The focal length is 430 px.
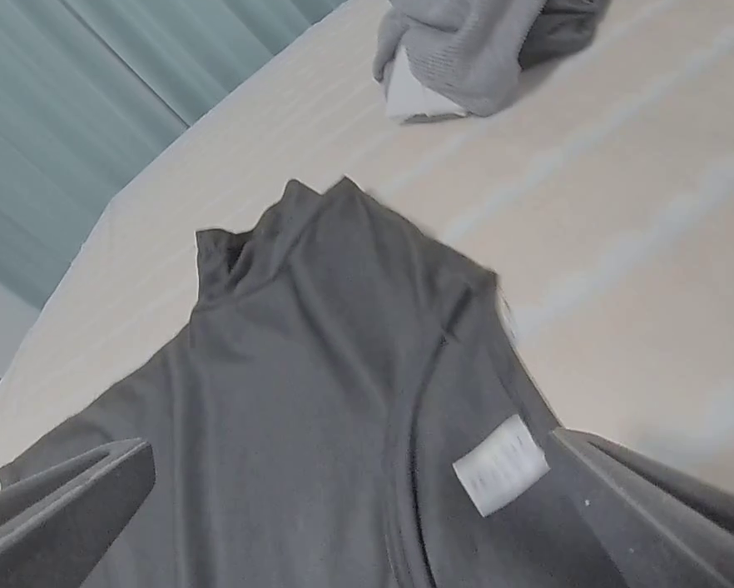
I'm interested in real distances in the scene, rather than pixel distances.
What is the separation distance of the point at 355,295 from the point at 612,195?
14.6 centimetres

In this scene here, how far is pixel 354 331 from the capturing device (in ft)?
0.766

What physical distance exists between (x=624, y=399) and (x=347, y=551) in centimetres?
12.1

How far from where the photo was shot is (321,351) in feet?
0.797

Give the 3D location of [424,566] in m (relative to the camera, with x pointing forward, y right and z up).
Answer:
(0.146, 0.021, -0.100)

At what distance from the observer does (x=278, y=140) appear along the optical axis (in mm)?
547

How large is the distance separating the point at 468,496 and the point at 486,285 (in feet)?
0.306

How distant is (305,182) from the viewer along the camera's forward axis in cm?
40.3

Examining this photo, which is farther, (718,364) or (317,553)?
(317,553)

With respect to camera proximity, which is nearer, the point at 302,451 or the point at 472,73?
the point at 302,451

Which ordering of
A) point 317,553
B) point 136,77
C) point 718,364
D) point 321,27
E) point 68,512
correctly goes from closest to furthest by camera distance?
1. point 68,512
2. point 718,364
3. point 317,553
4. point 321,27
5. point 136,77

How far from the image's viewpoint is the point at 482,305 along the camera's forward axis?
19.5cm

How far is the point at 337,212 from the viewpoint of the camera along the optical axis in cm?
30.0

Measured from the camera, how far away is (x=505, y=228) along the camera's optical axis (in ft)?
0.721

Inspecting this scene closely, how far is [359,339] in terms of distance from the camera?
22.8 centimetres

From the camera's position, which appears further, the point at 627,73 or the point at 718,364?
the point at 627,73

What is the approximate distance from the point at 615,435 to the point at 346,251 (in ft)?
0.608

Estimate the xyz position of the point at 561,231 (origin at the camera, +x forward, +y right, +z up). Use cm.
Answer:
(19.7, 9.4, 2.8)

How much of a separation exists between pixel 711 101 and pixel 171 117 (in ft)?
5.405

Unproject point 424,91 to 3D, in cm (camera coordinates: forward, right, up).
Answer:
(30.4, 4.5, 15.3)

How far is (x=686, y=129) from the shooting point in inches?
6.96

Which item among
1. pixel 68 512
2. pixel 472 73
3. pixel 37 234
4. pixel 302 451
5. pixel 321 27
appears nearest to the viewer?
pixel 68 512

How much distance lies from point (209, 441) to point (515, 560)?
0.191 meters
